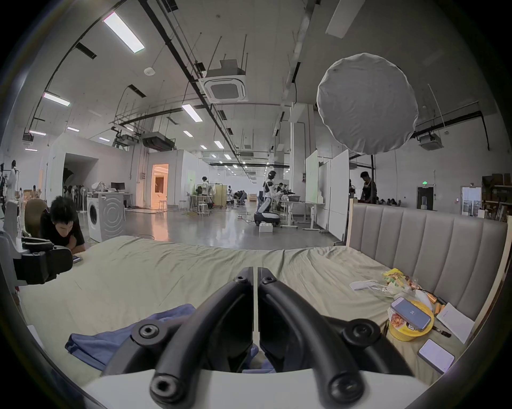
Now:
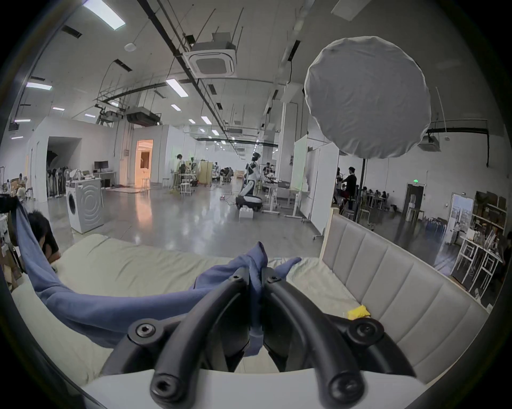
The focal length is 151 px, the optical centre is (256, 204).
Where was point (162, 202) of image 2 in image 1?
[178, 222]
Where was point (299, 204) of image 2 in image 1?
[315, 218]
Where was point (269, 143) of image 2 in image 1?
[280, 165]
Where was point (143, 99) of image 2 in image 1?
[158, 124]
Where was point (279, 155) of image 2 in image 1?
[291, 174]
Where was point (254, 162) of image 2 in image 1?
[270, 180]
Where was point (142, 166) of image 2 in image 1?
[156, 190]
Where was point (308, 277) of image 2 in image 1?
[341, 257]
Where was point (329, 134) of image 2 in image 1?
[340, 138]
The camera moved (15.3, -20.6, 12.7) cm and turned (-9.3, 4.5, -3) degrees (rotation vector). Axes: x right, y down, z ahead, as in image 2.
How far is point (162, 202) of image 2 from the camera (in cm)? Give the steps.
Same point in image 1: (178, 222)
Lens distortion: too large to triangulate
Depth: about 398.6 cm
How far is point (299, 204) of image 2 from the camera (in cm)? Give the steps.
Same point in image 1: (315, 218)
Lens distortion: small
With the camera's turn undone = (315, 218) rotated by (9.3, -4.5, 3) degrees = (301, 196)
Shift in y = 196 - 204 = -8 px, too small to triangulate
Depth: about 441.1 cm
